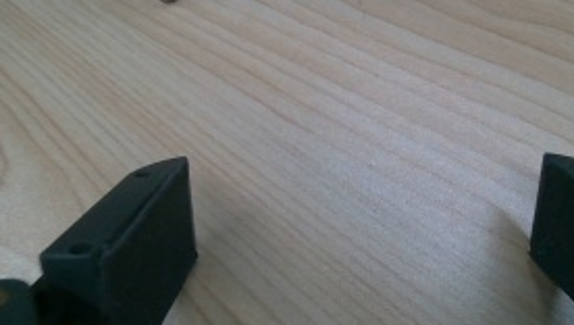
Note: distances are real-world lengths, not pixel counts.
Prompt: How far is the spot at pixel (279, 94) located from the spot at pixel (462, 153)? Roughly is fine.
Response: About 0.05 m.

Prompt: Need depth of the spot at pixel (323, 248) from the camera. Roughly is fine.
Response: It's roughly 0.10 m from the lens.

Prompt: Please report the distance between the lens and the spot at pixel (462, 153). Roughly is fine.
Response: It's roughly 0.11 m from the lens.

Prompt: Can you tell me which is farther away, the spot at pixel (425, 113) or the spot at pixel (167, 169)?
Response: The spot at pixel (425, 113) is deeper.

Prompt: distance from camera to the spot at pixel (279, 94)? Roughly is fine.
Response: The spot at pixel (279, 94) sits about 0.12 m away.

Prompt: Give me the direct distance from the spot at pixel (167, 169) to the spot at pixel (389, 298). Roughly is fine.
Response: About 0.05 m apart.

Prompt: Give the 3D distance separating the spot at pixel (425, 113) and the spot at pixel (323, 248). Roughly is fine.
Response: Around 0.05 m, point to point.

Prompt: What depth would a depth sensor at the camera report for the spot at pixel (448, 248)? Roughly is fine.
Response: The depth is 0.10 m.

